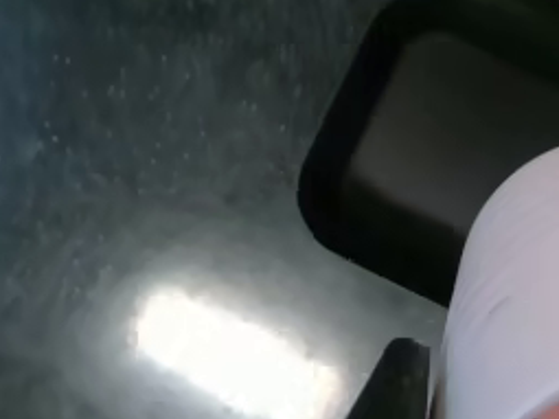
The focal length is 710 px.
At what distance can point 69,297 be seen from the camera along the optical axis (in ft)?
0.880

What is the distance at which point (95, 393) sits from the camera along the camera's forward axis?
0.881 ft

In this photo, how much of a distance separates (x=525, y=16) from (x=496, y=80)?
0.024 m

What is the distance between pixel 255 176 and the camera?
255 mm

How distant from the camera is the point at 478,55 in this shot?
236 millimetres

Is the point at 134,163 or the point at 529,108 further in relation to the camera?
the point at 134,163

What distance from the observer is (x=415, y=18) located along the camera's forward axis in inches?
9.44

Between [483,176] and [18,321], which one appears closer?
[483,176]

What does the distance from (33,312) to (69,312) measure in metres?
0.012

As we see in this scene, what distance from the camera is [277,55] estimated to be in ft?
0.824

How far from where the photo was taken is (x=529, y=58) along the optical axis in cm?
22.9

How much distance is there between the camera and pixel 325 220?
25.1 centimetres

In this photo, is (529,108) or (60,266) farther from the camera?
(60,266)

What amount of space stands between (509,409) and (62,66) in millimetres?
232

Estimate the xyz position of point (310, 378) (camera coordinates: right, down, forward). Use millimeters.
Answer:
(12, 59, 255)

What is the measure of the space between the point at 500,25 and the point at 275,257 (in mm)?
112

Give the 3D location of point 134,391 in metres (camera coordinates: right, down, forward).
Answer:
(-0.049, 0.064, 0.266)

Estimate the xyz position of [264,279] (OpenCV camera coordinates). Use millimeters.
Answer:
(-4, 24, 256)

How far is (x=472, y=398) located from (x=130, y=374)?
0.682 ft

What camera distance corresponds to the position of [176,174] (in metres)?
0.260

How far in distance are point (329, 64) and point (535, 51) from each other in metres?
0.071
